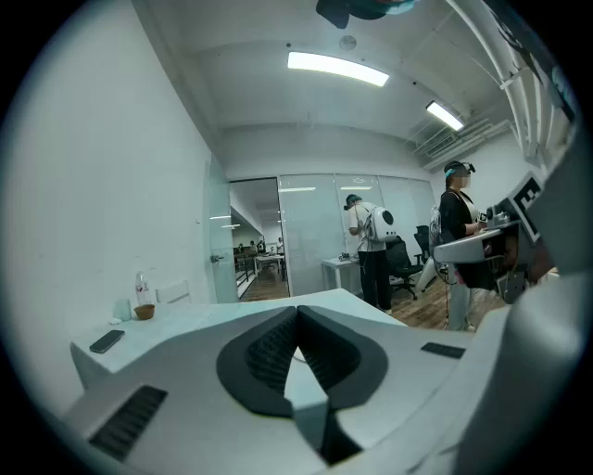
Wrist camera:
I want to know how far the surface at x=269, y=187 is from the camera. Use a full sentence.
The distance between the camera and the surface at x=269, y=187 comes out to 2.51 m.

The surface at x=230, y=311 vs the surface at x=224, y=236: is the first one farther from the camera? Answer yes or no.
No

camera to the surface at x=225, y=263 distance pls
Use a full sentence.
The camera sees the surface at x=225, y=263 at a depth of 1.77 m.

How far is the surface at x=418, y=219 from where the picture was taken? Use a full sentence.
In this image, the depth of the surface at x=418, y=219 is roughly 2.84 m.

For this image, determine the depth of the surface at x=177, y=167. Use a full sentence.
The surface at x=177, y=167 has a depth from the camera of 0.90 m.

